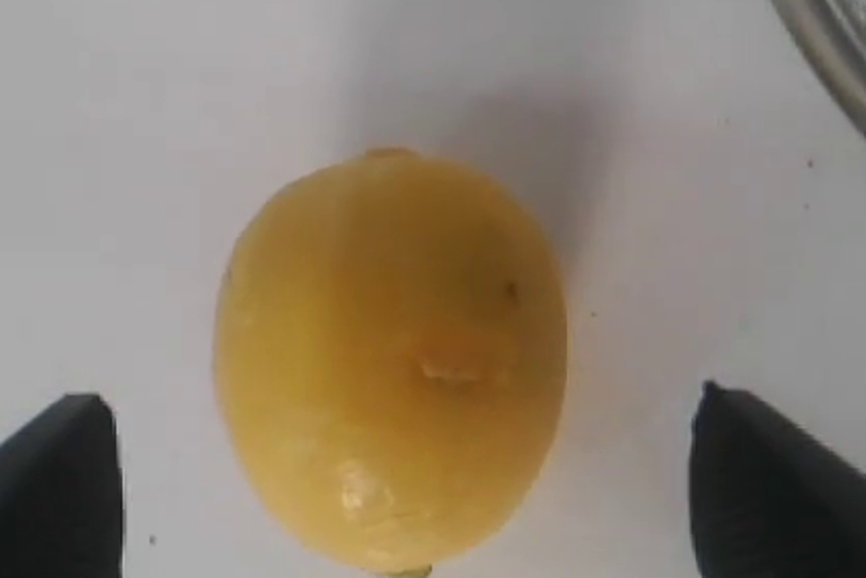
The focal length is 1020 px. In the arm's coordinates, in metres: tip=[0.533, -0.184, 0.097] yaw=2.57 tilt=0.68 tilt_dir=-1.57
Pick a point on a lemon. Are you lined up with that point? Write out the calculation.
Lemon: at (393, 356)
Where the gripper would land, going straight down: (502, 447)
Offset right in the image ≈ -0.013 m
Offset up in the image ≈ 0.013 m
Image right, in the arm's axes = (cos(yaw), sin(yaw)) = (cos(2.57), sin(2.57)) = (-0.841, 0.541)
Image up, in the arm's axes = (-sin(yaw), cos(yaw)) = (-0.541, -0.841)
Move = offset right × image right + offset up × image up = -0.013 × (-0.841, 0.541) + 0.013 × (-0.541, -0.841) = (0.004, -0.018) m
Target = tip + move = (0.533, -0.184) + (0.004, -0.018) = (0.537, -0.202) m
Length of the move = √(0.004² + (-0.018)²) = 0.018 m
Lined up (within 0.02 m)? 0.018 < 0.02, so yes
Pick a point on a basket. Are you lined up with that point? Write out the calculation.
Basket: at (846, 80)
Where the gripper would land, going straight down: (502, 447)
Offset right in the image ≈ 0.050 m
Offset up in the image ≈ 0.045 m
Image right, in the arm's axes = (cos(yaw), sin(yaw)) = (cos(2.57), sin(2.57)) = (-0.841, 0.541)
Image up, in the arm's axes = (-sin(yaw), cos(yaw)) = (-0.541, -0.841)
Move = offset right × image right + offset up × image up = 0.050 × (-0.841, 0.541) + 0.045 × (-0.541, -0.841) = (-0.066, -0.011) m
Target = tip + move = (0.533, -0.184) + (-0.066, -0.011) = (0.467, -0.195) m
Length of the move = √((-0.066)² + (-0.011)²) = 0.067 m
Lined up (within 0.02 m)? 0.067 ≥ 0.02, so no
